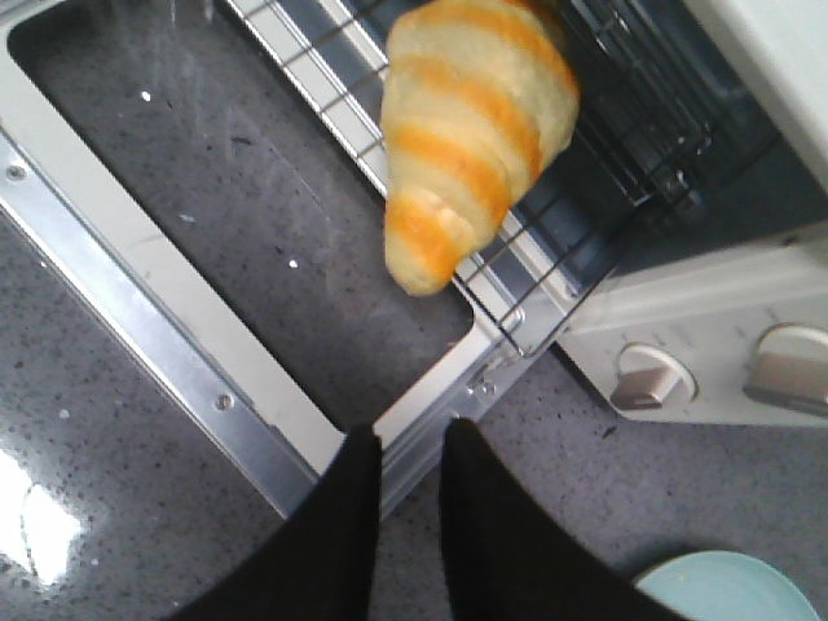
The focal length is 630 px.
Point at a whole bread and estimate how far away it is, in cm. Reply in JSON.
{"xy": [481, 84], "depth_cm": 22.9}
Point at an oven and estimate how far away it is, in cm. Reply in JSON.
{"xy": [242, 214], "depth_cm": 30.5}
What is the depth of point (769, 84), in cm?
17.5
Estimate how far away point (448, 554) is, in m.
0.112
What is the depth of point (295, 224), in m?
0.314
